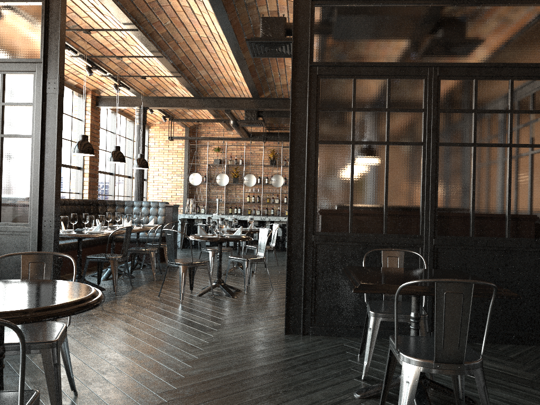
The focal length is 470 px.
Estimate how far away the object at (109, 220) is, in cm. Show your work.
Endpoints: (110, 212), (108, 228)
Real size ~ 25.5 cm
Size in the image = sqrt((110 - 108)**2 + (228 - 212)**2) = 16 px
Depth = focal length * real size / size in the image = 470 * 25.5 / 16 = 749.1 cm
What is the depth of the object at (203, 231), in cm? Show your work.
Endpoints: (197, 225), (210, 235)
Real size ~ 21.7 cm
Size in the image = sqrt((210 - 197)**2 + (235 - 225)**2) = 16 px
Depth = focal length * real size / size in the image = 470 * 21.7 / 16 = 637.4 cm
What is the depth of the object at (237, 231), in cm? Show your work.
Endpoints: (228, 234), (242, 231)
Real size ~ 18.5 cm
Size in the image = sqrt((242 - 228)**2 + (234 - 231)**2) = 14 px
Depth = focal length * real size / size in the image = 470 * 18.5 / 14 = 621.1 cm
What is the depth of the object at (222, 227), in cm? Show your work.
Endpoints: (220, 217), (223, 236)
Real size ~ 24.7 cm
Size in the image = sqrt((223 - 220)**2 + (236 - 217)**2) = 19 px
Depth = focal length * real size / size in the image = 470 * 24.7 / 19 = 611.0 cm
